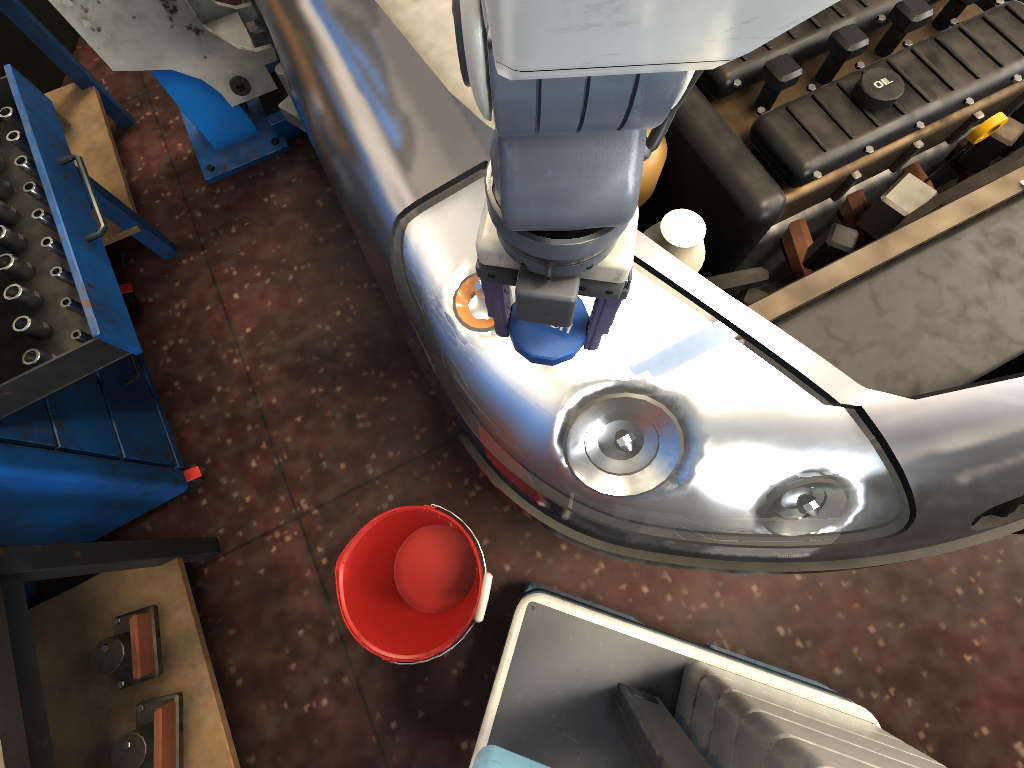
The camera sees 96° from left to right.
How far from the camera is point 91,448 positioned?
2.940 ft

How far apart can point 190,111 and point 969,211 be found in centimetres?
180.6

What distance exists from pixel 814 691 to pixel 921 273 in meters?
0.772

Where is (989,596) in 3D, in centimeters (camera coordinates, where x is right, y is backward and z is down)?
(111.7, -108.5, 49.7)

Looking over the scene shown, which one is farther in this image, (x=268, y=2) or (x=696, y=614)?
(x=696, y=614)

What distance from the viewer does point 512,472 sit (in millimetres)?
569

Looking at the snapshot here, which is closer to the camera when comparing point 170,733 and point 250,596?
point 170,733

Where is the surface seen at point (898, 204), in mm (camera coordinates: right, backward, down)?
(523, -628, -243)

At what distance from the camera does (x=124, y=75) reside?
5.394 feet

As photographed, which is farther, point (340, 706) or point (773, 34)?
point (340, 706)

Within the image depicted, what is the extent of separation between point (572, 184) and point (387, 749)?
4.193ft

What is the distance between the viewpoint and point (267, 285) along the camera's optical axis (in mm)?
1384

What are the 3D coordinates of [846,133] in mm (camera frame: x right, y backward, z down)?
(419, -580, -313)

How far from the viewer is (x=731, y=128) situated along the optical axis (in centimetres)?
64.6

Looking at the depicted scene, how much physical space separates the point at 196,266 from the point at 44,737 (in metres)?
1.186

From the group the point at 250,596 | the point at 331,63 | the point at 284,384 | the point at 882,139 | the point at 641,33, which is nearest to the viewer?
the point at 641,33

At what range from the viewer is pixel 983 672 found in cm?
104.2

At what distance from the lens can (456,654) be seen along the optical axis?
3.565 ft

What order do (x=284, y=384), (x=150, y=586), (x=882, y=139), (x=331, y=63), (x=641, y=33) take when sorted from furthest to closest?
(x=284, y=384), (x=150, y=586), (x=882, y=139), (x=331, y=63), (x=641, y=33)

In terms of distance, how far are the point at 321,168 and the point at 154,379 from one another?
0.812 meters

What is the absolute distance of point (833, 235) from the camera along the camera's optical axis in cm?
57.2

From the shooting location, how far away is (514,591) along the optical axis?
1.121 m

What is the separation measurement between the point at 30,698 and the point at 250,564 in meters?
0.513
